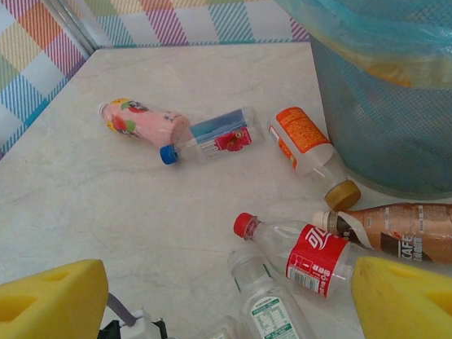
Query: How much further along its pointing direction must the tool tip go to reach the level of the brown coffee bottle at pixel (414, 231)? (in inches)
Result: Roughly 7.0 in
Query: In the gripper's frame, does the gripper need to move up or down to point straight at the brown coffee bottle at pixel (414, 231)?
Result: Down
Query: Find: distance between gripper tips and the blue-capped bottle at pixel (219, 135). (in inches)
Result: Roughly 15.3 in
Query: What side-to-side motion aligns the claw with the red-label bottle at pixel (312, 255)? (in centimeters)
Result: 8.7 cm right
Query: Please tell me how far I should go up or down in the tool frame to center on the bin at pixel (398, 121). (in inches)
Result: 1.1 in down
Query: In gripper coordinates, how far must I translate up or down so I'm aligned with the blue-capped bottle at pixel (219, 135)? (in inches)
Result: 4.4 in down
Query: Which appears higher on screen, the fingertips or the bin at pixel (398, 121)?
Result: The bin at pixel (398, 121)
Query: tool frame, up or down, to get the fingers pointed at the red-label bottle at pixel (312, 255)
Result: Down
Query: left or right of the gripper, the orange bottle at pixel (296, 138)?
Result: Right
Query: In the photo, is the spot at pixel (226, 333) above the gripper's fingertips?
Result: No
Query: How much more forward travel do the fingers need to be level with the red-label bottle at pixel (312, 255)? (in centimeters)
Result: Roughly 17.5 cm
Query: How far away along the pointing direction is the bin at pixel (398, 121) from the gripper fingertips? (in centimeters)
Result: Roughly 20.3 cm
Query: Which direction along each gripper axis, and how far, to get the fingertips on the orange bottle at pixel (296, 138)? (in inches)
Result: 3.6 in right; 3.7 in down; 12.4 in forward
